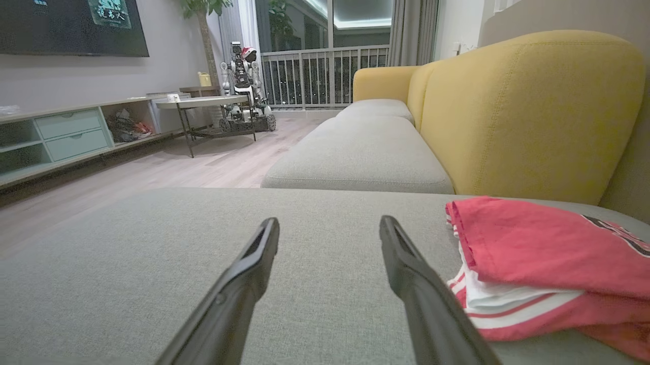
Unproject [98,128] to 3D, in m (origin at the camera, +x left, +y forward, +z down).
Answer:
(1.733, 1.855, -0.570)

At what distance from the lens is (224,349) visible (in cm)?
6.0

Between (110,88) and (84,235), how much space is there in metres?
2.674

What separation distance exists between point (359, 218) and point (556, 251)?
0.770 ft

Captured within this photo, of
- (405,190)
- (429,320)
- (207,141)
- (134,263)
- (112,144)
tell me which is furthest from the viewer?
(207,141)

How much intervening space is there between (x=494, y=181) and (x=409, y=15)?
3534 millimetres

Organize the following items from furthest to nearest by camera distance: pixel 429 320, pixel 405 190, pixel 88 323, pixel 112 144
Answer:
pixel 112 144
pixel 405 190
pixel 88 323
pixel 429 320

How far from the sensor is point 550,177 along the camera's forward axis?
21.73 inches

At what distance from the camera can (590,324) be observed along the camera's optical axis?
191 millimetres

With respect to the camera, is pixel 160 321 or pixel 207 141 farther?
pixel 207 141

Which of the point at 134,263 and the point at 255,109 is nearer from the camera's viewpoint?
the point at 134,263

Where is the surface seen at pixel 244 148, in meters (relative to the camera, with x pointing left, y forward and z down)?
(0.779, 2.411, -0.522)

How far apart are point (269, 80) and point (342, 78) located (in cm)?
120.4

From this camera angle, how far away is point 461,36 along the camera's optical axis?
6.336ft

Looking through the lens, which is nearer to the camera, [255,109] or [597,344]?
[597,344]

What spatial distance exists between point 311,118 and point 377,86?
4.875 feet

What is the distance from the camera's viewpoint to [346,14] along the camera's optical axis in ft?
11.492

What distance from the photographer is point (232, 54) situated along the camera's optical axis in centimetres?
277.2

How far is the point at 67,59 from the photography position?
1.900 metres

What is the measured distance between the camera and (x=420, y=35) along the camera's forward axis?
125.85 inches

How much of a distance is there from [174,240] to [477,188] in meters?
0.663

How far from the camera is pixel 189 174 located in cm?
181.1

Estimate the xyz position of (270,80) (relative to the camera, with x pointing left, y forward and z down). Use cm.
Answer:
(89.2, 408.2, -201.1)
